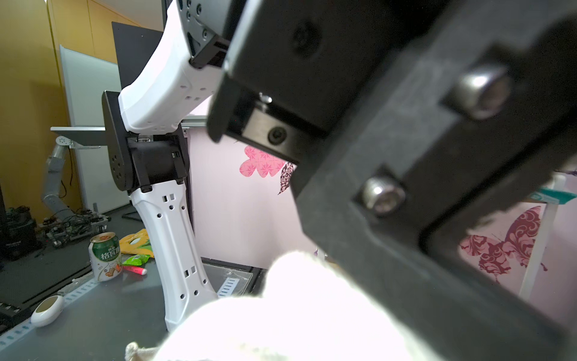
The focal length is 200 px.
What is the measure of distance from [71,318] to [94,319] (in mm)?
54

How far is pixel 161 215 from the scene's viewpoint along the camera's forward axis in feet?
0.920

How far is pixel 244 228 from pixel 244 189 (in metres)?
0.116

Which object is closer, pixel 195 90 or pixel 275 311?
pixel 275 311

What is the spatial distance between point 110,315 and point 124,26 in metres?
0.728

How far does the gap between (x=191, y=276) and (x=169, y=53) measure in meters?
0.259

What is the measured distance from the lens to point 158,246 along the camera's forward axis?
277 mm

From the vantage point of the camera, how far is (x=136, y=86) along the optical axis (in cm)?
24.3

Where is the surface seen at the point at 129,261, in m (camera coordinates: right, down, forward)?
(-0.453, 0.254, 0.606)

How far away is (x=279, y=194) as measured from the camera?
58.2 centimetres

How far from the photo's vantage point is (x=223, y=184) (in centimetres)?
62.5

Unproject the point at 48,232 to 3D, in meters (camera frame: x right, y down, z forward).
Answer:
(-2.384, 0.602, 2.076)

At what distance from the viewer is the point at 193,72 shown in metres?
0.189

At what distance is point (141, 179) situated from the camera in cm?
27.0

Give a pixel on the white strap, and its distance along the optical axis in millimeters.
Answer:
(297, 312), 69 millimeters

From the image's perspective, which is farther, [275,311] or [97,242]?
[97,242]

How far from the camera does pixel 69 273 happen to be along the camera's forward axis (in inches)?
23.54

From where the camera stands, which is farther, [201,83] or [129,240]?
[129,240]
